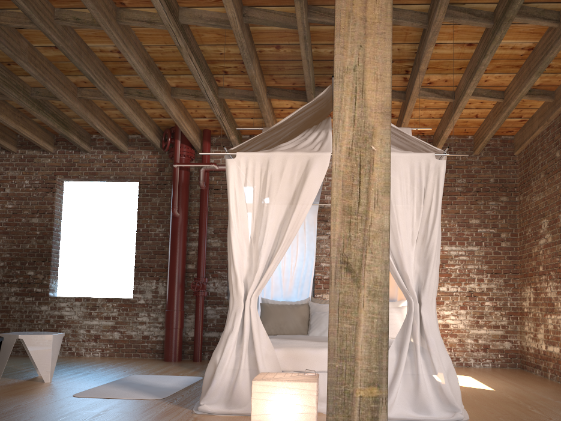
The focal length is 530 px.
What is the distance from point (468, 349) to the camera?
23.9 feet

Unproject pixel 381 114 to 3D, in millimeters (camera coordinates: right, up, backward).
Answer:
(493, 469, -2626)

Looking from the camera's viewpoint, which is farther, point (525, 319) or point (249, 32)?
point (525, 319)

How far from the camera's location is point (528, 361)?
6.82 m

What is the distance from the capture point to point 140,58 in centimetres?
569

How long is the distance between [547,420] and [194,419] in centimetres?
269

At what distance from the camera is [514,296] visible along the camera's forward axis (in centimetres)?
733

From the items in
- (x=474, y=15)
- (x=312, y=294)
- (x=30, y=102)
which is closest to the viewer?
(x=474, y=15)

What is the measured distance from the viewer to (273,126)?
4.49 metres

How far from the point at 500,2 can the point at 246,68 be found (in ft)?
8.01

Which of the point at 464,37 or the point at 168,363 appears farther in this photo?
the point at 168,363

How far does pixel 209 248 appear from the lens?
7940 mm

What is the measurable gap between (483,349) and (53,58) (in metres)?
6.59

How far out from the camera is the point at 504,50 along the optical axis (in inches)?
216

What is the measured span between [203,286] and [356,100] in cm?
532

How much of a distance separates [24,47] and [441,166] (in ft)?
14.4

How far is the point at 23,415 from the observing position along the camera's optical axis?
3.87m

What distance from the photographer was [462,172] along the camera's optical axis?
7.73 metres

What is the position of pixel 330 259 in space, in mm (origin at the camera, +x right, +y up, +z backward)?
(244, -237, -2530)

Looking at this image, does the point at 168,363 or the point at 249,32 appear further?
the point at 168,363

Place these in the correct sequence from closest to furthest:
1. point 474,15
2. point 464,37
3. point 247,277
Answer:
point 247,277 → point 474,15 → point 464,37

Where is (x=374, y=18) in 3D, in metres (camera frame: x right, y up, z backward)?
(0.47, 0.95, -2.71)

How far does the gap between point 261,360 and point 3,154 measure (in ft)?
21.0
